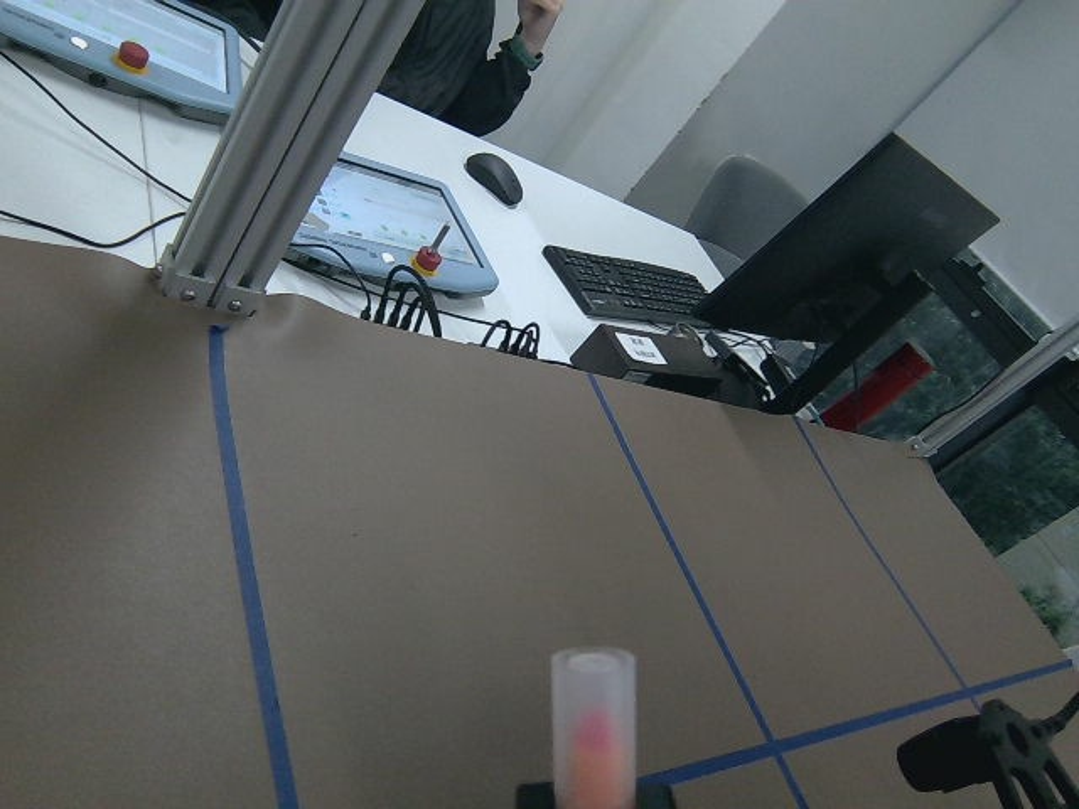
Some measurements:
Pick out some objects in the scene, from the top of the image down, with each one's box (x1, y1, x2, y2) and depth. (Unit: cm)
- aluminum profile post: [160, 0, 423, 315]; 45.0 cm
- black computer monitor: [695, 133, 998, 342]; 103.1 cm
- black computer mouse: [465, 152, 523, 207]; 125.4 cm
- gray chair: [684, 155, 808, 276]; 217.1 cm
- black keyboard: [543, 246, 708, 327]; 124.5 cm
- aluminum profile post: [907, 319, 1079, 457]; 118.2 cm
- black box: [572, 324, 767, 410]; 106.4 cm
- red cylinder: [821, 344, 932, 431]; 129.8 cm

